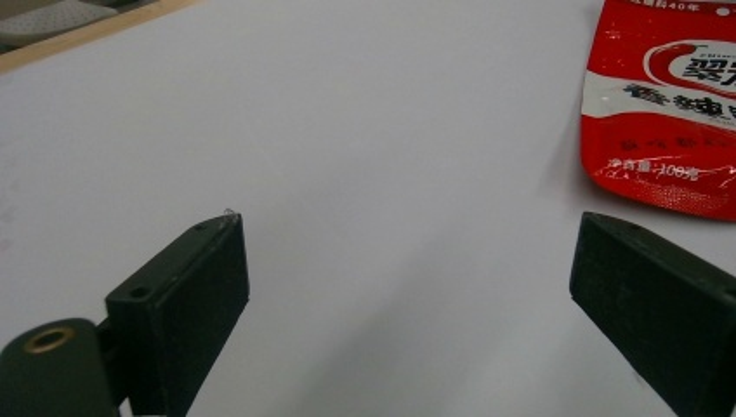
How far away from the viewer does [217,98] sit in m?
0.26

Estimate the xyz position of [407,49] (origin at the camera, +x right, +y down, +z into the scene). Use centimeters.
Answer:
(2.9, -12.1, 28.6)

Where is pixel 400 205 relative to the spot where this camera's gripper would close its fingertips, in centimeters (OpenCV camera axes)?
(0.7, -0.9, 8.1)

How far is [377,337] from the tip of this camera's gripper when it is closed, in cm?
6.1

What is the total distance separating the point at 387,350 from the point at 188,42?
293mm

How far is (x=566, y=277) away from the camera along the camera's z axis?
0.544 ft

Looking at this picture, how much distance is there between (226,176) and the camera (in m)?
0.21

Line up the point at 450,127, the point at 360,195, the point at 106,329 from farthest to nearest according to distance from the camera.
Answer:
the point at 450,127 > the point at 360,195 > the point at 106,329

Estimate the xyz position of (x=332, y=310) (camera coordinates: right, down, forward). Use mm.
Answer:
(-15, 43, 161)

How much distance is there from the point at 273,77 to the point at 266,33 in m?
0.07

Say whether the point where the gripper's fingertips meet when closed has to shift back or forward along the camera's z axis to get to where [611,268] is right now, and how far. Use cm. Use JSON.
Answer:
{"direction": "back", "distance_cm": 3.1}

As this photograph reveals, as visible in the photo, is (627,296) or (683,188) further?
(683,188)

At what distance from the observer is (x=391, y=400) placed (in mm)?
139

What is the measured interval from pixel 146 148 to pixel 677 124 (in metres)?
0.30

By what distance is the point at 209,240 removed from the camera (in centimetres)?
7.9

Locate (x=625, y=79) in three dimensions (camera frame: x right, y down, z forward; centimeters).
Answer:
(17.3, -8.7, 25.1)

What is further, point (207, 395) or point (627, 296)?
point (207, 395)

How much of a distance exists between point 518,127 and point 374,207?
0.346ft

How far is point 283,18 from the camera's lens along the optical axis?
1.066 feet

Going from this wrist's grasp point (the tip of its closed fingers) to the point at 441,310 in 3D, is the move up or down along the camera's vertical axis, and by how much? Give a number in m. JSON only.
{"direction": "down", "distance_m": 0.035}

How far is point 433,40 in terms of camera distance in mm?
293

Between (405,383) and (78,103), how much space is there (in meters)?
0.28

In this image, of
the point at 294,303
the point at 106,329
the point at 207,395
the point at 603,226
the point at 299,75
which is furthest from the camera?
the point at 299,75

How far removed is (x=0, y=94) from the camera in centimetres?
27.1

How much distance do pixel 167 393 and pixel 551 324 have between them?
14.3 centimetres

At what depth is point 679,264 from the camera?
0.227 ft

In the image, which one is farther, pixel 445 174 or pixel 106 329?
pixel 445 174
